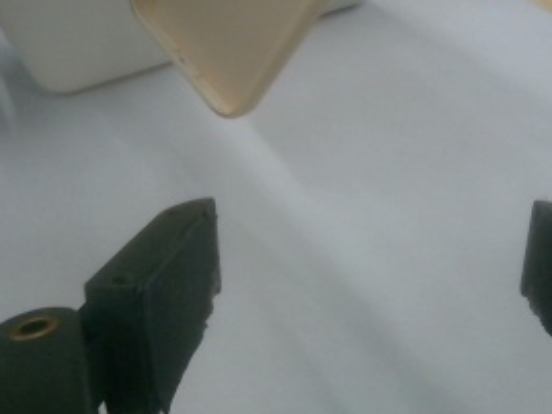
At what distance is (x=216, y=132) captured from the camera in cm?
28.2

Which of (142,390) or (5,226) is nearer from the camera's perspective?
(142,390)

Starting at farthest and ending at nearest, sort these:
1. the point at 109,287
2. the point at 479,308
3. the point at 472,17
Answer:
the point at 472,17 → the point at 479,308 → the point at 109,287

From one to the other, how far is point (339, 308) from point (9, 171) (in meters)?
0.203

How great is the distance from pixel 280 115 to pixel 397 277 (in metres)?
0.132

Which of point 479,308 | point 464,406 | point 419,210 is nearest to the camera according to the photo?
point 464,406

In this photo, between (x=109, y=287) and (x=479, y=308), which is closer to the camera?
(x=109, y=287)

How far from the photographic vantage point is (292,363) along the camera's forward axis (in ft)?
0.634

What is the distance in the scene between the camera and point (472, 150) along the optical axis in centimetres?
25.8

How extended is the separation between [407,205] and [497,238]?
0.164ft

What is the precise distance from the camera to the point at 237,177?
0.258 meters

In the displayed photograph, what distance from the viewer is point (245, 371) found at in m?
0.193

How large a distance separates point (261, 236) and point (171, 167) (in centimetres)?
7.3

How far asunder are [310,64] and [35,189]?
0.190 meters

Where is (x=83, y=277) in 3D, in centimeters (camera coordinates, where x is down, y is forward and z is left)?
(3.4, 22.7, 9.1)

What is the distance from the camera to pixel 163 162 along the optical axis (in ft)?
0.883

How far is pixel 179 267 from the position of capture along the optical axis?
8.1cm

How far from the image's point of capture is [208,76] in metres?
0.209

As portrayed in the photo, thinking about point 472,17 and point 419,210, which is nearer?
point 419,210

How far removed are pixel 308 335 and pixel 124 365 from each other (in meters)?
0.138

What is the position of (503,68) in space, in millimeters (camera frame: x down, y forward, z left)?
(-101, 304, -166)

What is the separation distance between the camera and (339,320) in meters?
0.203

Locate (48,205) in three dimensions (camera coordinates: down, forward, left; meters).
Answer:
(-0.001, 0.254, 0.121)
